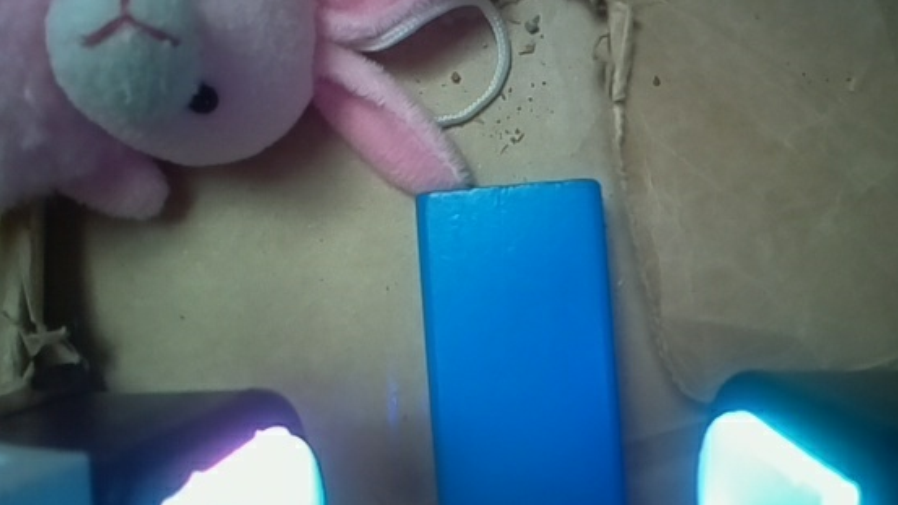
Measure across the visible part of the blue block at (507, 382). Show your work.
Actual span ≈ 2.9 cm
Edge pixels: (431, 388), (614, 374)
Apparent span = √((614 − 431)² + (388 − 374)²) = 184 px
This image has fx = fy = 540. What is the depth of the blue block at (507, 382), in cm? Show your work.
Distance = focal length × actual span / apparent span = 540 × 2.9 / 184 = 8.5 cm
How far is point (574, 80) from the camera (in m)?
0.098
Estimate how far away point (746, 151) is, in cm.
9.5
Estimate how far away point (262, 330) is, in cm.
9.7
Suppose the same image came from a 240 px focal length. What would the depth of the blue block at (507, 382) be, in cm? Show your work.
Distance = focal length × actual span / apparent span = 240 × 2.9 / 184 = 3.8 cm
